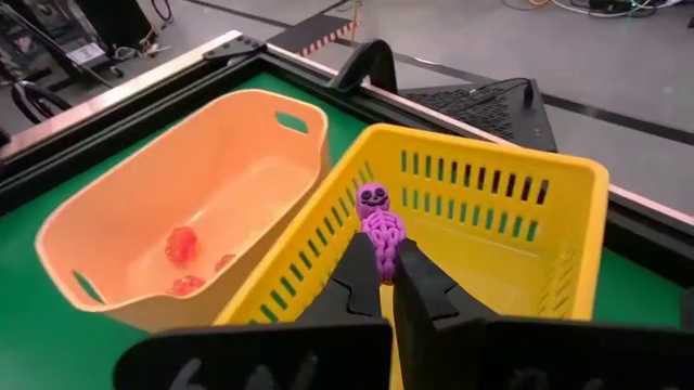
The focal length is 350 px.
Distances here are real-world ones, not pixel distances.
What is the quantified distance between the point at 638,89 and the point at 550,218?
176.5 centimetres

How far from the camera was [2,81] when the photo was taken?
93.84 inches

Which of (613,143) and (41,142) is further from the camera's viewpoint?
(613,143)

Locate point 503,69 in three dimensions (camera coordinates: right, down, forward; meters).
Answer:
(0.770, -0.625, 1.748)

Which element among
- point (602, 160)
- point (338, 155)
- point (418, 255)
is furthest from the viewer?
point (602, 160)

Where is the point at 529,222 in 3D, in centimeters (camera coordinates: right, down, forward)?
(8.9, 1.4, 17.4)

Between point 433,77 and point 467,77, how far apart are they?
0.562 feet

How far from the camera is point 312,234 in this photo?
0.539 feet

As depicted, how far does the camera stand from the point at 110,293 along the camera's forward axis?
0.191 metres

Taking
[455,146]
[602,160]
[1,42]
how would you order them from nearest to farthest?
[455,146] < [602,160] < [1,42]

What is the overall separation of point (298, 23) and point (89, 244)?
2591 millimetres

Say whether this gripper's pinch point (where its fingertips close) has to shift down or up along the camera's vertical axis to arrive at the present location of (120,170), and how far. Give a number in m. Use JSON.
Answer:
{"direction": "up", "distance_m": 0.033}

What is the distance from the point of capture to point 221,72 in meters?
0.377

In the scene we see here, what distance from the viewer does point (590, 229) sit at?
5.03 inches

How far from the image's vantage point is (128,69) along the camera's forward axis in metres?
2.522

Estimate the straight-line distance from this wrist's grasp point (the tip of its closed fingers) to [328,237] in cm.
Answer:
6.8

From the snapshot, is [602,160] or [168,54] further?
[168,54]

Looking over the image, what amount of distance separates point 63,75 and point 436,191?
3.245 metres

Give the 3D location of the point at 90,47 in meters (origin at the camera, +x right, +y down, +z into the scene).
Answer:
(-1.986, -1.131, 2.662)

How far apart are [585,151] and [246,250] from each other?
1462 mm

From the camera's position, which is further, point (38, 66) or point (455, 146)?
point (38, 66)

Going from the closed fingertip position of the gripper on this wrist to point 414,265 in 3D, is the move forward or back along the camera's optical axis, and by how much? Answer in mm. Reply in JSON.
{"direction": "back", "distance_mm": 26}

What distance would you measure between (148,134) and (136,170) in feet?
0.510

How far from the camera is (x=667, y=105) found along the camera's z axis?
4.460 ft

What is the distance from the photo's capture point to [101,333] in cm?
20.9

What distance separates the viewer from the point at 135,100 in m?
0.370

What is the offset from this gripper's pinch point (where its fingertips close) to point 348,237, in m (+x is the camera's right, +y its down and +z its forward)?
(-0.011, 0.004, 0.079)
